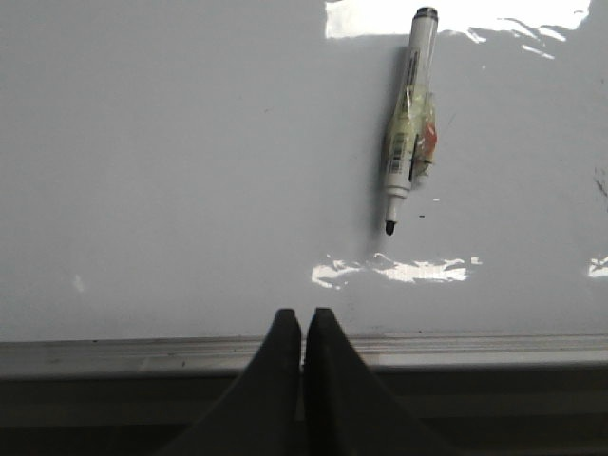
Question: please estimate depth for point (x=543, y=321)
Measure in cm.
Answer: about 27.1 cm

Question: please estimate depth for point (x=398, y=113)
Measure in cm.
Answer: about 26.4 cm

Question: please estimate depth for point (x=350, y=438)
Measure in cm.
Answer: about 6.5 cm

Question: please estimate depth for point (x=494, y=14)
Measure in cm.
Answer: about 30.5 cm

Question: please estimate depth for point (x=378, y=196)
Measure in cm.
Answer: about 27.6 cm

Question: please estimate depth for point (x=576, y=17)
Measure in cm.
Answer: about 30.8 cm

